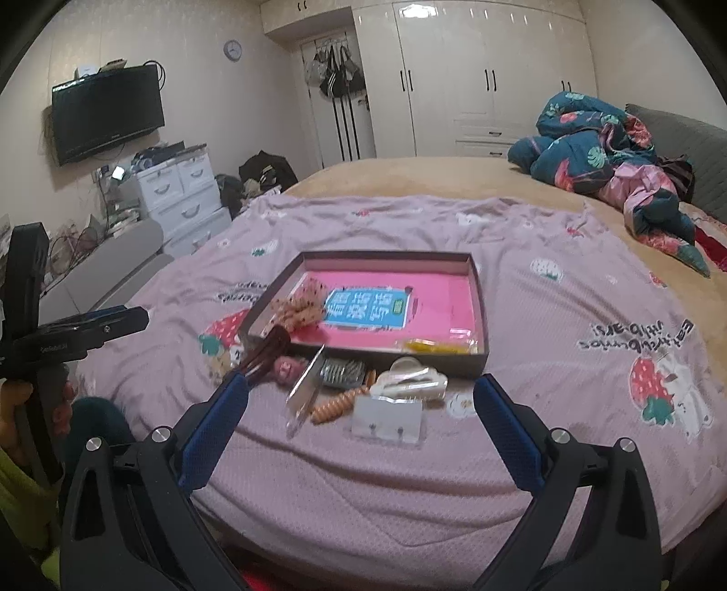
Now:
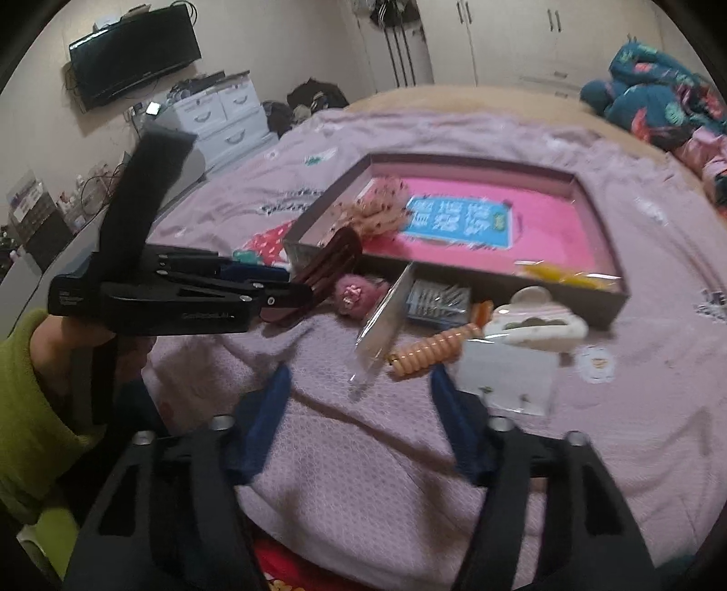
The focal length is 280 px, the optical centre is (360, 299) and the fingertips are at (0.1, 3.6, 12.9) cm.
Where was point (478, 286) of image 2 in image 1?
[369, 360]
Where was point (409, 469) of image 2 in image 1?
[326, 478]
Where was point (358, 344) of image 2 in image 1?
[288, 401]
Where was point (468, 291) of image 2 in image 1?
[361, 364]
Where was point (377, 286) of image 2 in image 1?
[301, 363]
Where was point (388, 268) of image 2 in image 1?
[308, 352]
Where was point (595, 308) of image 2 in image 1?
[462, 365]
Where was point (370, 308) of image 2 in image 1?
[296, 378]
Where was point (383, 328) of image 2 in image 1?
[305, 391]
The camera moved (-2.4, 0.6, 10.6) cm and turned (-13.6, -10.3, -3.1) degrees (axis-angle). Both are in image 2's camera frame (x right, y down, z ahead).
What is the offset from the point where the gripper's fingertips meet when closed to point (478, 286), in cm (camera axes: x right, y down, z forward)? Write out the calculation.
Same point in image 1: (369, 360)
Lens distortion: too large to triangulate
Estimated depth: about 18.7 cm
Right of the camera: about 8.4 cm
Down from the camera: about -0.9 cm
From the fingertips = (right, down, depth) - fingertips = (8.4, -0.9, 18.7) - (0.1, 3.6, 12.9) = (8.3, -4.5, 5.8) cm
Between the fingers? no
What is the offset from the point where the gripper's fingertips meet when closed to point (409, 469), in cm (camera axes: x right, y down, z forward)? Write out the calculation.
Same point in image 1: (326, 478)
Lens distortion: too large to triangulate
Estimated depth: about 13.5 cm
Right of the camera: about 2.7 cm
Down from the camera: about 9.6 cm
From the fingertips = (right, down, depth) - fingertips = (2.7, 9.6, 13.5) - (0.1, 3.6, 12.9) = (2.6, 6.0, 0.6) cm
Between the fingers? no
